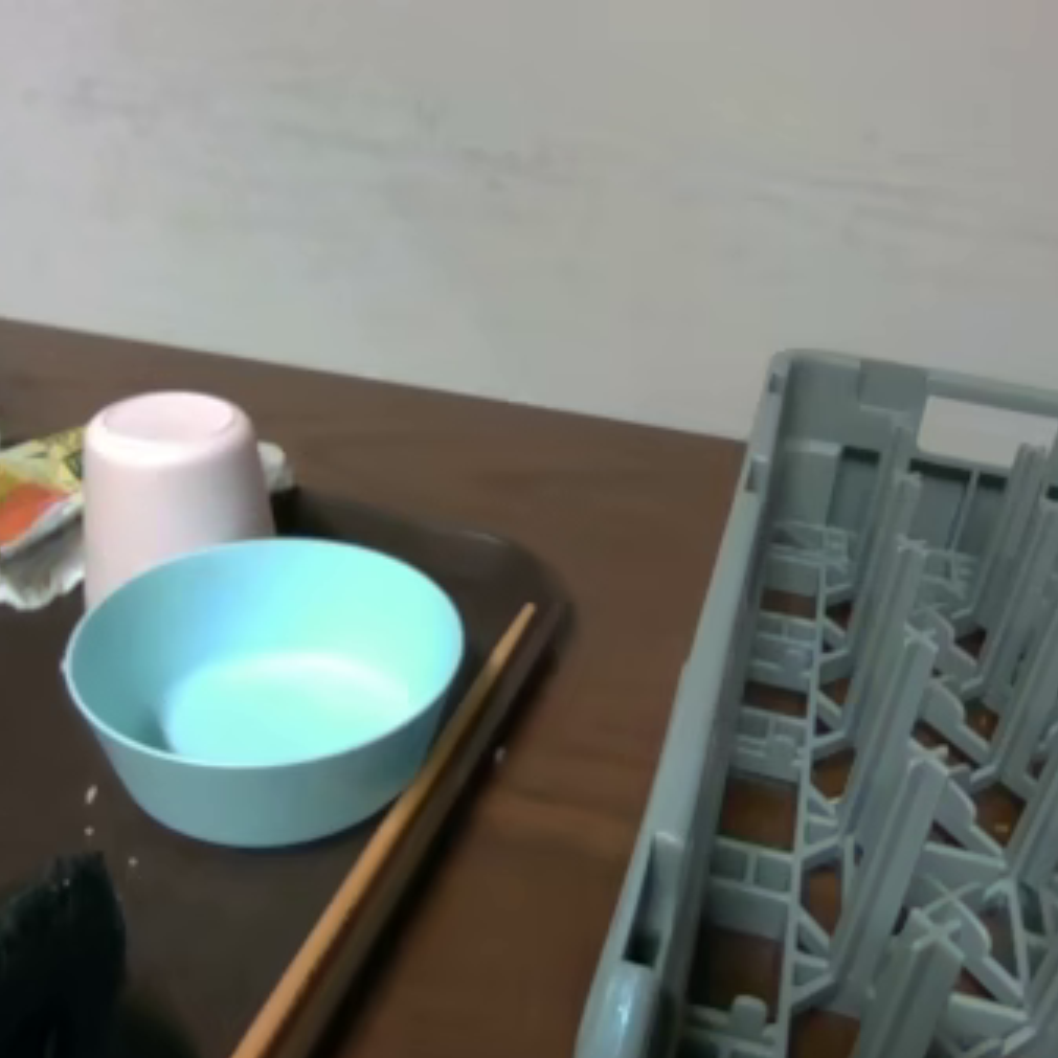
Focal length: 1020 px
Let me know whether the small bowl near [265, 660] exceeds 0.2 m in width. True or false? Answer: false
